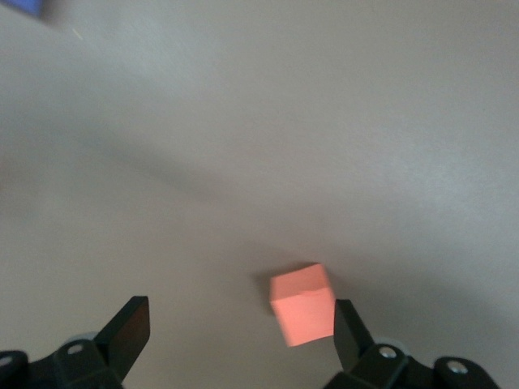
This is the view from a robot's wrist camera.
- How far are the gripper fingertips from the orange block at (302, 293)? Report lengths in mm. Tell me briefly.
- The gap between the jaw tips and the orange block at (302, 293) is about 178 mm.
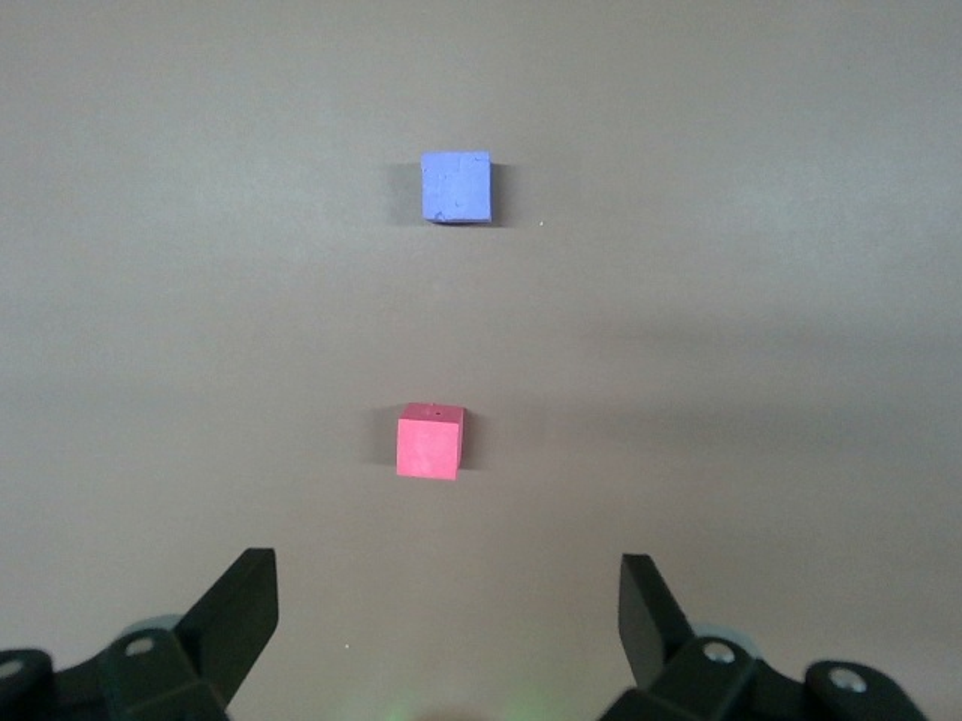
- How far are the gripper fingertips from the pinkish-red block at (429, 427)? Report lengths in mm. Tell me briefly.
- The gap between the jaw tips and the pinkish-red block at (429, 427) is about 407 mm.
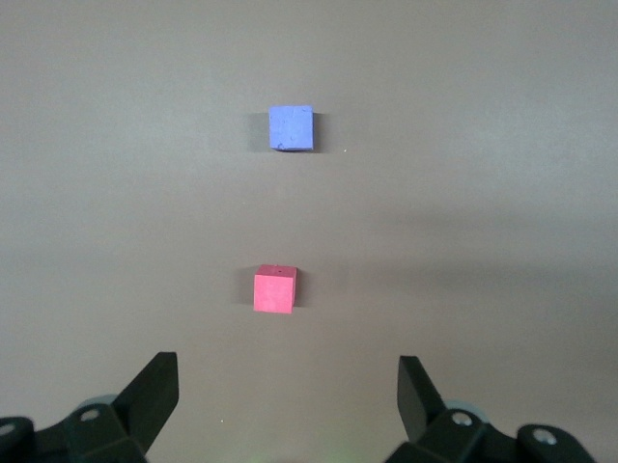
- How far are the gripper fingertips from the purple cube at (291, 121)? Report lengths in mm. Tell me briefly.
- The gap between the jaw tips and the purple cube at (291, 121) is about 430 mm.
